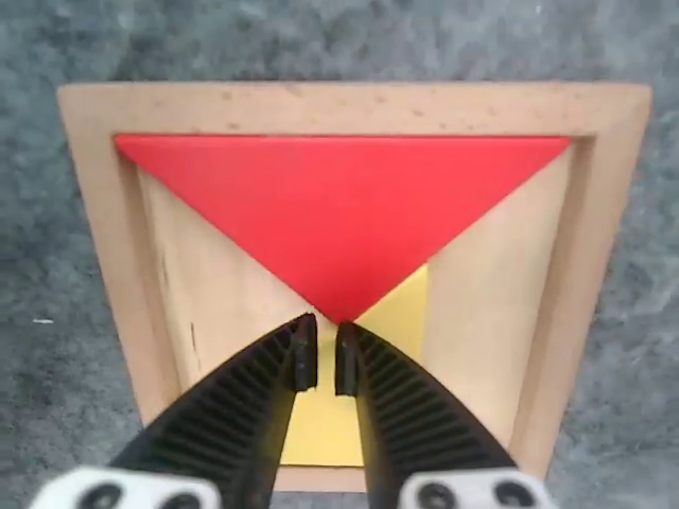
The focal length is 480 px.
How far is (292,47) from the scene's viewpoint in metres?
0.106

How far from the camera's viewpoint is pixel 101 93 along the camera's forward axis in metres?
0.108

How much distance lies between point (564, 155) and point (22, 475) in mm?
201

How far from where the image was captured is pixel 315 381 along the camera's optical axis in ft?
0.390

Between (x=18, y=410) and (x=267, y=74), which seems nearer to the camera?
(x=267, y=74)

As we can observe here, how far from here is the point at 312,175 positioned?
11.4 centimetres

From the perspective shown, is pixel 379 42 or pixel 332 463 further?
pixel 332 463

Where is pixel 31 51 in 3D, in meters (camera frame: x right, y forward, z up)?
(-0.067, 0.106, 0.044)

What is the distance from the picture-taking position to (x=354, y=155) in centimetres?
11.1

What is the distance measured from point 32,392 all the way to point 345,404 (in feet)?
0.323

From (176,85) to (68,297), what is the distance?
6.9 cm

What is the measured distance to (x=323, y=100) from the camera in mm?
106

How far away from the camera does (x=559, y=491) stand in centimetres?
16.9

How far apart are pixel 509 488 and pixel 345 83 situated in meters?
0.085

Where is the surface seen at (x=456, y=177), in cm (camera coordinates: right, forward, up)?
(2.8, 11.2, 1.7)

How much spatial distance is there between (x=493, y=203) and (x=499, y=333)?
0.044m

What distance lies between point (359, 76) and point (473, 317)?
0.073 m

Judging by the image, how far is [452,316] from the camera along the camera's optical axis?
0.450ft

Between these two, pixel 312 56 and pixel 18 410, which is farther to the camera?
pixel 18 410

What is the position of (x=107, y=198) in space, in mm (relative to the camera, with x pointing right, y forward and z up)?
(-55, 117, 12)

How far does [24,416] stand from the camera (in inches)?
6.14
